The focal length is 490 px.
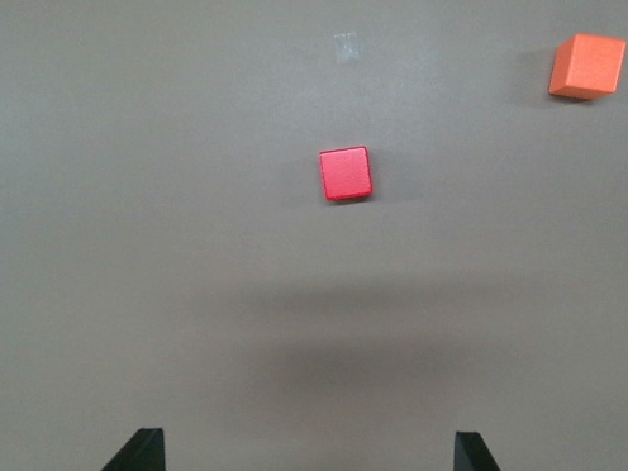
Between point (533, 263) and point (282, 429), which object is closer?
point (533, 263)

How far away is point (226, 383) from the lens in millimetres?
593

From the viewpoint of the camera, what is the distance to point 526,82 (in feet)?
1.688

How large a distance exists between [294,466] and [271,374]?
124mm

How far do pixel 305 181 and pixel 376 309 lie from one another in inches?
6.57

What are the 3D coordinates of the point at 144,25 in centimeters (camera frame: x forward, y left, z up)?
(55.1, 18.3, 22.7)

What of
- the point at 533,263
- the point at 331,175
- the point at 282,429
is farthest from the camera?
the point at 282,429

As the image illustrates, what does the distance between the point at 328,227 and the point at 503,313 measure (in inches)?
8.77

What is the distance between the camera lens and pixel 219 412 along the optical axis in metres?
0.599

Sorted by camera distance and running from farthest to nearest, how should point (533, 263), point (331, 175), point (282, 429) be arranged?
point (282, 429), point (533, 263), point (331, 175)

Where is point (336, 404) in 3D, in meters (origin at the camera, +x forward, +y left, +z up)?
(0.581, -0.027, -0.203)

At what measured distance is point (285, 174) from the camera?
1.819 ft

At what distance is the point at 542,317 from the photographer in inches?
21.35

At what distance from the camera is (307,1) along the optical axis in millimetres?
529

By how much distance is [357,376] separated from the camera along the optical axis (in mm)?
574

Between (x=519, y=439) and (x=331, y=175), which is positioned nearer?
(x=331, y=175)

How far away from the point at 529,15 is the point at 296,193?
1.012 ft

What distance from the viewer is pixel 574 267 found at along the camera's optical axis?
532 millimetres

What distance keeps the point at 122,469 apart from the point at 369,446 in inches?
20.18

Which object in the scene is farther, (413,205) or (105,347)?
(105,347)

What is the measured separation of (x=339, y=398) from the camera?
580mm

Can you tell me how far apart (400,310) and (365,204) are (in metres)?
0.129

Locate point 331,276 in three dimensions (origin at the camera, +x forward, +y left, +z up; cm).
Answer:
(56.3, -2.0, -4.8)
